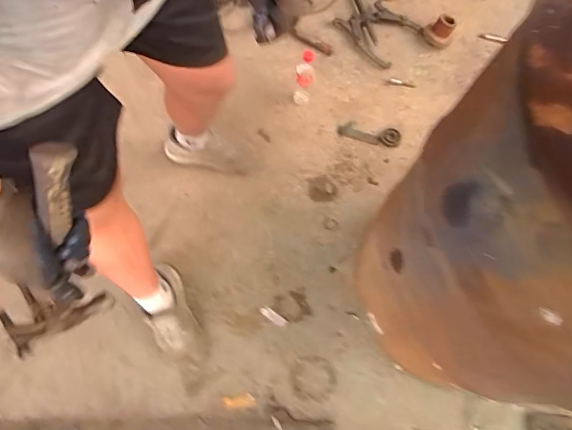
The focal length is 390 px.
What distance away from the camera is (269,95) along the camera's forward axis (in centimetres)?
141.6

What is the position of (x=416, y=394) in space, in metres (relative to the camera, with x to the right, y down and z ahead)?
(0.367, 0.499, 1.116)

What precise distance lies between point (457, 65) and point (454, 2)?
1.347 ft

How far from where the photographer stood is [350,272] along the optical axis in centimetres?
120.4

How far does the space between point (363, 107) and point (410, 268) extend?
32.70 inches

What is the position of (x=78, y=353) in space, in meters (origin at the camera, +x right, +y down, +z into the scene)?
(-0.575, 0.381, 1.137)

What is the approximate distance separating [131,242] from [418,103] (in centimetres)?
110.8

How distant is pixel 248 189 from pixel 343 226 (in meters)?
0.328

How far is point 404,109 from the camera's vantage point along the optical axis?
1446mm

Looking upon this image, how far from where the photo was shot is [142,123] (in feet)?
4.300

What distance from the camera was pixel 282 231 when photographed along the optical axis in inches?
49.46

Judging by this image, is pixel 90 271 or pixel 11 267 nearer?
pixel 11 267

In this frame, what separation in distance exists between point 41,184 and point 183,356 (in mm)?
782

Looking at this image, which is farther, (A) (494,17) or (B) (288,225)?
(A) (494,17)

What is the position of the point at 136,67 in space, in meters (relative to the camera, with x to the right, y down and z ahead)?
(-0.525, -0.522, 1.375)

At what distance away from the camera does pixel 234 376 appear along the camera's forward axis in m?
1.120

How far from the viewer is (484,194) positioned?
1.475 feet

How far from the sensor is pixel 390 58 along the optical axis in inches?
57.95

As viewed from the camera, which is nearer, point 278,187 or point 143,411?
point 143,411

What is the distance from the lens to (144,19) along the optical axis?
553mm

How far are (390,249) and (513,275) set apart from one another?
399 millimetres

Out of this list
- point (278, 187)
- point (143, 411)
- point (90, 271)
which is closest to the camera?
point (90, 271)

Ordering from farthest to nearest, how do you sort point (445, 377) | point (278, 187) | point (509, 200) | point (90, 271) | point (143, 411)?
1. point (278, 187)
2. point (143, 411)
3. point (445, 377)
4. point (90, 271)
5. point (509, 200)
